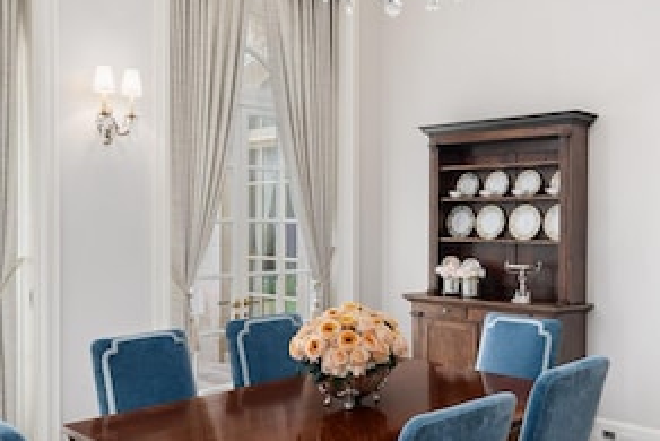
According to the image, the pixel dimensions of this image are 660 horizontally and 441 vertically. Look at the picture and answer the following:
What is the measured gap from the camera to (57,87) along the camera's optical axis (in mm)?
4018

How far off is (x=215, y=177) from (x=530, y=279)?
2111 millimetres

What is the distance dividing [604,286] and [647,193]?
62 cm

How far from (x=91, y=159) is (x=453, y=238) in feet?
7.69

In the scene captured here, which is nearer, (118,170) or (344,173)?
(118,170)

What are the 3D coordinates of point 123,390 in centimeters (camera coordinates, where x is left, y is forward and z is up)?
(79, 286, -66)

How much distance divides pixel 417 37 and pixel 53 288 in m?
3.08

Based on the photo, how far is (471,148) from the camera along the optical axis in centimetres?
504

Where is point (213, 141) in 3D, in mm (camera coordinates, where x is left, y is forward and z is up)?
(713, 4662, 487)

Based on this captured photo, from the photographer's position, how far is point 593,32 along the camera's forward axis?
14.5ft

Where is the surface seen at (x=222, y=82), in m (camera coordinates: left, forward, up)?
(0.66, 4.73, 0.86)

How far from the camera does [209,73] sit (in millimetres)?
4683

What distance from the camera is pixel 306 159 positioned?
5201 millimetres

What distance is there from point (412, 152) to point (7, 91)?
8.93ft

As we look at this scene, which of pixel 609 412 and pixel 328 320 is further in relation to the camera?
pixel 609 412

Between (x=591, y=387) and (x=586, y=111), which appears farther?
(x=586, y=111)

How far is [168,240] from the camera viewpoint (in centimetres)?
439

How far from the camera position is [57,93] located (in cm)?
402

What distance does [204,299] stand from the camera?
4.86 meters

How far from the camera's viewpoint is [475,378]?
9.82ft

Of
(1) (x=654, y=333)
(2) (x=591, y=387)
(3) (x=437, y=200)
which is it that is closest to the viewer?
(2) (x=591, y=387)

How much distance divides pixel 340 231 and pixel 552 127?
180 centimetres

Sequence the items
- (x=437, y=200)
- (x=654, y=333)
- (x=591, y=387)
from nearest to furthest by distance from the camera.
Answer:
(x=591, y=387) → (x=654, y=333) → (x=437, y=200)
